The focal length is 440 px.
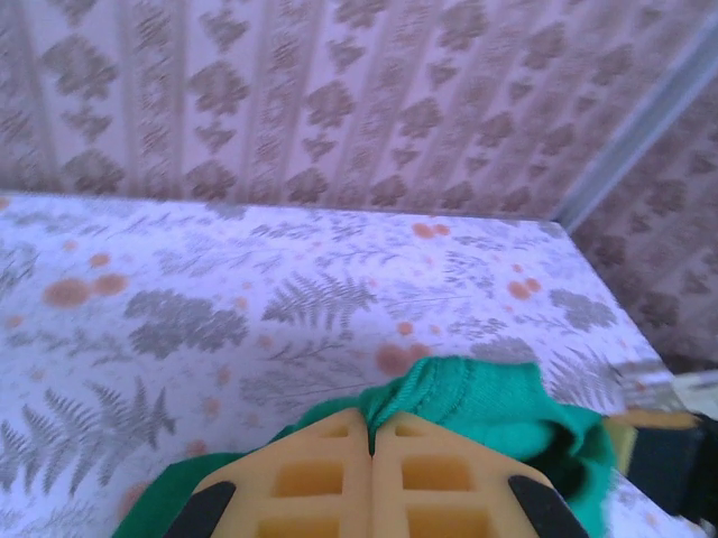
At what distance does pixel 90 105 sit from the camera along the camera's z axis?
0.489 m

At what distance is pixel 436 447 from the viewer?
0.239ft

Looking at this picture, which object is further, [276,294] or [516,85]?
[516,85]

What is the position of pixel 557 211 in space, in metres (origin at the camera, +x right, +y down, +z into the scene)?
(0.407, -0.123, 0.913)

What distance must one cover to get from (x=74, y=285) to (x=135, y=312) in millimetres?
71

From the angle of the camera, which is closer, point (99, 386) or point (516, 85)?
point (99, 386)

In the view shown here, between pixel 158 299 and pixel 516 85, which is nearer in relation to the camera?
pixel 158 299

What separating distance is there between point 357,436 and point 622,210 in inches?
35.46

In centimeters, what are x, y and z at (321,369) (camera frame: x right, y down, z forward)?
(-4.7, 11.2, 49.4)

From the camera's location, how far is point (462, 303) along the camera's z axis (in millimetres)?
640

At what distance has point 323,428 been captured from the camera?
8.1cm

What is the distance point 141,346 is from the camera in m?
0.445

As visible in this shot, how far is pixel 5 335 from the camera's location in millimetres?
410

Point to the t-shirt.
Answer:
(494,397)

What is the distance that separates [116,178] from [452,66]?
1.539 feet

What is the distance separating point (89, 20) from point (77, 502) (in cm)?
44.3

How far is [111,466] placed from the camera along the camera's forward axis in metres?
0.368

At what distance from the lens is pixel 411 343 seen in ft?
1.835
